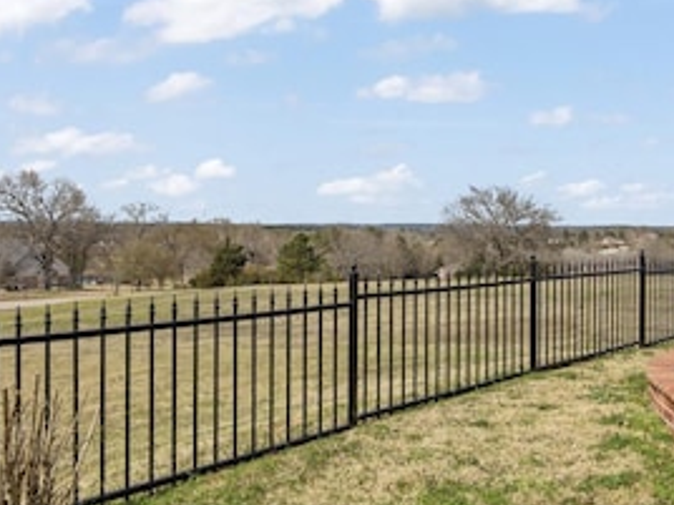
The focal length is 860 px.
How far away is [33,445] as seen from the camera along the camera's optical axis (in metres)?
4.11

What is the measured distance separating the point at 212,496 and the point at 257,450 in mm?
1187

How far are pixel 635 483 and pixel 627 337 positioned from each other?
9.12 m

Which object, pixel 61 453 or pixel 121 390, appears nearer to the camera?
pixel 61 453

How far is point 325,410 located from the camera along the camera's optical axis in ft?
28.7

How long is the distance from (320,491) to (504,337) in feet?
33.0

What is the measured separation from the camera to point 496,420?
773 centimetres

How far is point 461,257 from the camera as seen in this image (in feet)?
122

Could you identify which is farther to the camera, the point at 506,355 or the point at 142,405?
the point at 506,355

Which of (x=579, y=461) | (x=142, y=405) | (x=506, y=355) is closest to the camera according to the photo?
(x=579, y=461)

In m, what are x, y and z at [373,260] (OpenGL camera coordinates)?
(1.59, -0.36, -37.94)

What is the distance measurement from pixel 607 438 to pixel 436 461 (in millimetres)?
1601

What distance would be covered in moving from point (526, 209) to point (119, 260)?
778 inches

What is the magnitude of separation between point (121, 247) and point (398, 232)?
47.9ft

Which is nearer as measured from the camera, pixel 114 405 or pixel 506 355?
pixel 114 405

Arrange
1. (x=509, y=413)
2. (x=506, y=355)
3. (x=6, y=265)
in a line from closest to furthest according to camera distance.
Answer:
(x=509, y=413) < (x=506, y=355) < (x=6, y=265)

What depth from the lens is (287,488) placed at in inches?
227

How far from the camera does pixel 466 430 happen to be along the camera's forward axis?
24.1 feet

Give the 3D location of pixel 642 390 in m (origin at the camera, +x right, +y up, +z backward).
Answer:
(3.20, -1.45, -9.07)

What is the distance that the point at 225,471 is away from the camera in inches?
246

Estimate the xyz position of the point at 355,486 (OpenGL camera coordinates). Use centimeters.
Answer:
(12, -158, -582)

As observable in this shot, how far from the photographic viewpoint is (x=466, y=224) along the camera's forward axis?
1486 inches

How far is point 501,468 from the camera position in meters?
6.21
